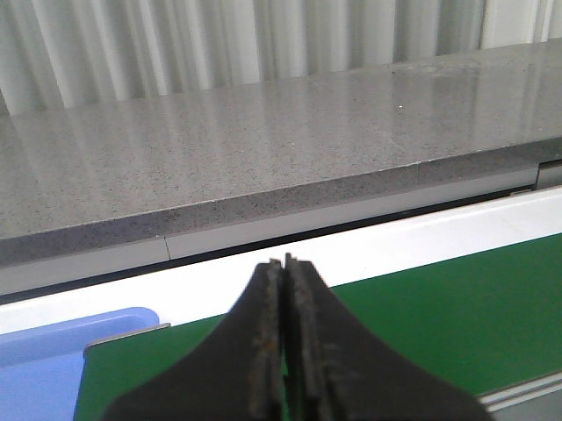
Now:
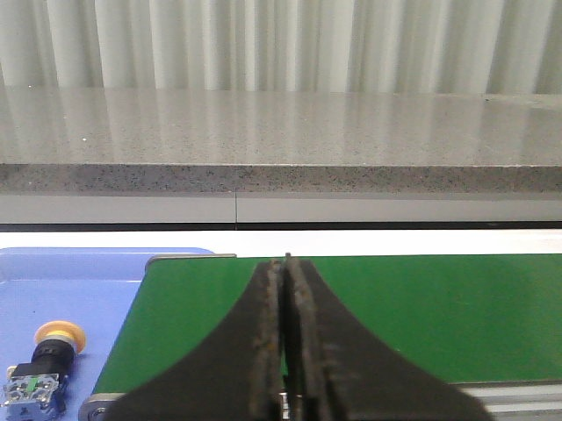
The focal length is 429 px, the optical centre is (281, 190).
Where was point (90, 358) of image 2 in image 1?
out of view
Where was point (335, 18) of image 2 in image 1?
[236, 12]
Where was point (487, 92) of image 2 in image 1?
[394, 61]
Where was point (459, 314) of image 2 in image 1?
hidden
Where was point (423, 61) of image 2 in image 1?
[329, 43]
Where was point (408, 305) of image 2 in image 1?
hidden
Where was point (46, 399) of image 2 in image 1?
out of view
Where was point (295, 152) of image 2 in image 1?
[215, 181]
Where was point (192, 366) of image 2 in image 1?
on the gripper
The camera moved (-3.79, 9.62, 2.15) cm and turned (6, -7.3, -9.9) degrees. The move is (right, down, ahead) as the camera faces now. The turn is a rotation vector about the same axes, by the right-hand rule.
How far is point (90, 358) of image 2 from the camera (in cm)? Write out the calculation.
Match in image 1: out of view, so can't triangulate
Depth ≈ 36.4 cm
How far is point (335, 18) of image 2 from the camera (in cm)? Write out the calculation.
Match in image 1: (236, 12)
Lens distortion: small
With the camera's turn undone = (236, 12) rotated by (-6, 7.3, 9.9) degrees = (318, 62)
Parallax in y = 62 - 18 = 44 px
Pixels from centre = 62 - 190 = -128 px
Depth = (focal length × move down - pixels from centre × move ahead) / parallax = (429 × 9.62 - (-128) × 2.15) / 44 = (4126.98 - (-275.2)) / 44 = 4402.18 / 44 = 100.0 cm
